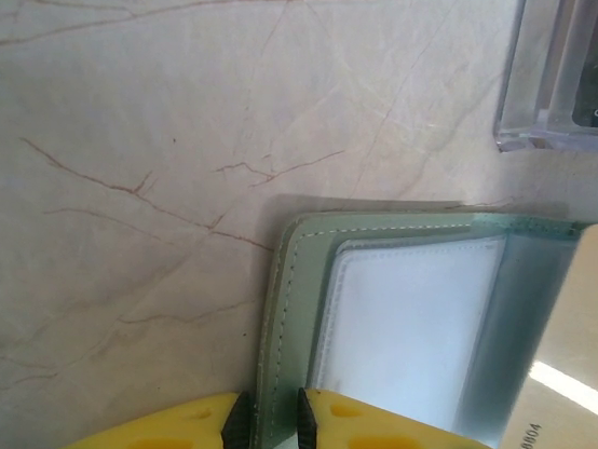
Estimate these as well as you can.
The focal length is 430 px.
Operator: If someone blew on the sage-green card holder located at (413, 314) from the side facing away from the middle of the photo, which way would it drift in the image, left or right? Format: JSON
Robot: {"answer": "left"}
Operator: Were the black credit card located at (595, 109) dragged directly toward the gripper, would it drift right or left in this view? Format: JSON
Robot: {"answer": "left"}
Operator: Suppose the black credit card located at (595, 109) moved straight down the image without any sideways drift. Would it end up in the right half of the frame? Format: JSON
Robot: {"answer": "yes"}
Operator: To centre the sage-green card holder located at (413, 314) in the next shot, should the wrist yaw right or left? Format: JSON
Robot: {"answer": "right"}
